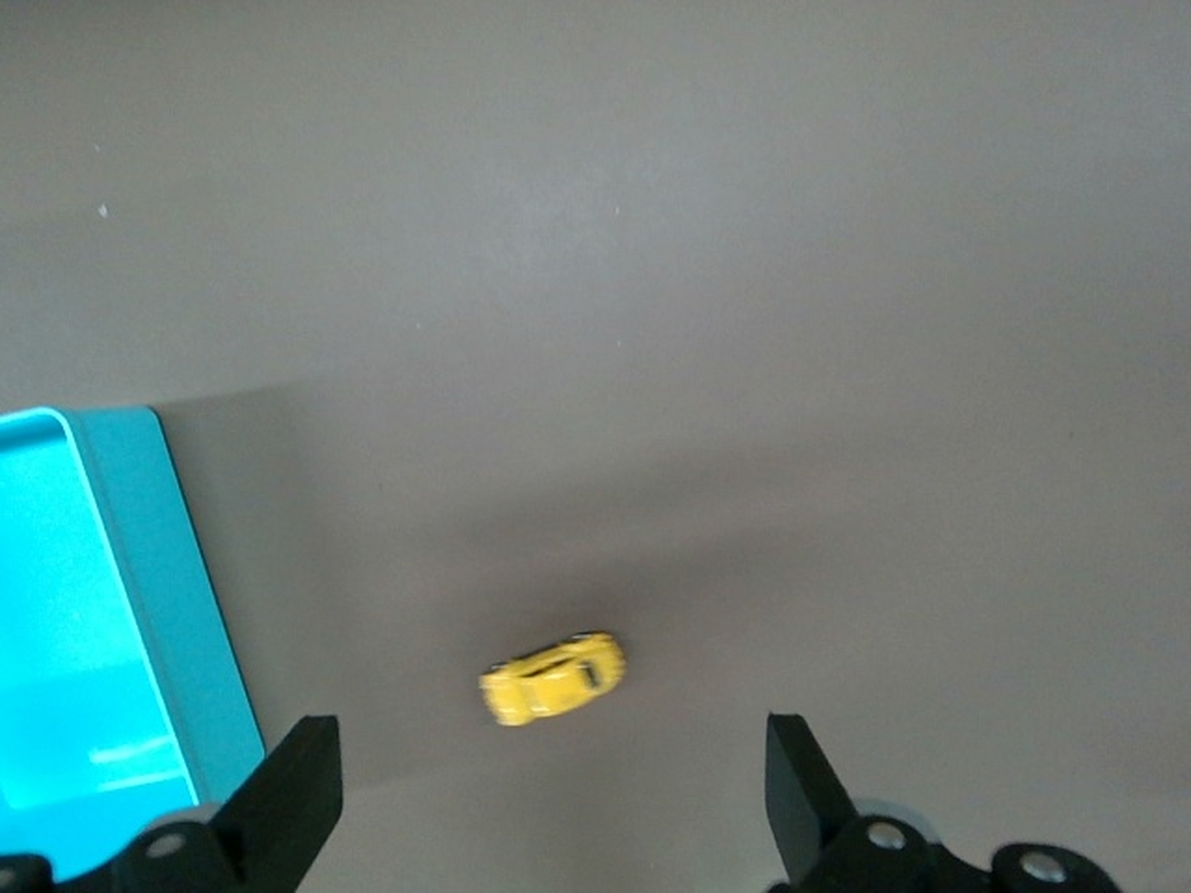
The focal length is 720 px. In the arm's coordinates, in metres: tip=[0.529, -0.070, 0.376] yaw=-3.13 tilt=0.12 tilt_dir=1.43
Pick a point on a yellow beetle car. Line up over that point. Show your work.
Yellow beetle car: pixel (553, 681)
Spot straight below the gripper: (596, 433)
Offset right in the image ≈ -0.033 m
Offset up in the image ≈ -0.177 m
Image right, in the arm's axes = (cos(yaw), sin(yaw)) = (cos(-3.13), sin(-3.13)) = (-1.000, -0.012)
Image up, in the arm's axes = (-sin(yaw), cos(yaw)) = (0.012, -1.000)
Move = offset right × image right + offset up × image up = -0.033 × (-1.000, -0.012) + (-0.177) × (0.012, -1.000) = (0.031, 0.177) m
New position = tip + move = (0.529, -0.070) + (0.031, 0.177) = (0.560, 0.107) m
Distance to move = √(0.031² + 0.177²) = 0.180 m
Lined up before the move (within 0.02 m)? 0.180 ≥ 0.02, so no
